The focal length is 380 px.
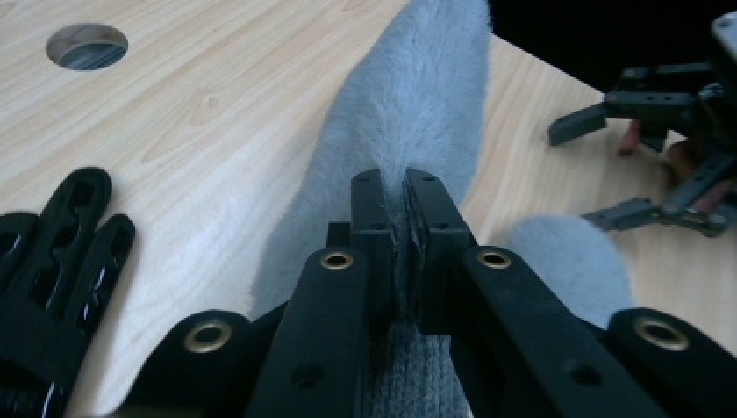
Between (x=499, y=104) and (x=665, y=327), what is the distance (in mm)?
295

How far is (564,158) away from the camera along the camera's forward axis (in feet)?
1.01

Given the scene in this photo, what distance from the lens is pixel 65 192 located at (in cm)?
19.8

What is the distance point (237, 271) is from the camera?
210 millimetres

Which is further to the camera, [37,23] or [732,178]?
[37,23]

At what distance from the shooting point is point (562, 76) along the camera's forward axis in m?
0.36

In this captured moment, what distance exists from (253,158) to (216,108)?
51 mm

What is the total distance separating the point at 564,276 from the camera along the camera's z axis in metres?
0.21

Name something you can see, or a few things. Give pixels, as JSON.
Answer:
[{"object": "fuzzy grey mitten", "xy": [407, 113]}]

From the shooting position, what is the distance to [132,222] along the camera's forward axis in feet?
0.70

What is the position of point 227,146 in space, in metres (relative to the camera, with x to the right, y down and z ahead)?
(-0.093, -0.041, 0.250)

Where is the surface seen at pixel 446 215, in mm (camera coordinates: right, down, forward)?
(19, 1, 90)

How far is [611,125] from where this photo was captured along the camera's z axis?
34.1cm

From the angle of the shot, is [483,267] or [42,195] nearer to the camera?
[483,267]

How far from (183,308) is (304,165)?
4.43 inches

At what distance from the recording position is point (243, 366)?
0.183 feet

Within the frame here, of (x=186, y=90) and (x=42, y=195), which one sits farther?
(x=186, y=90)

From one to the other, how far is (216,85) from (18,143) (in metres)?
0.12
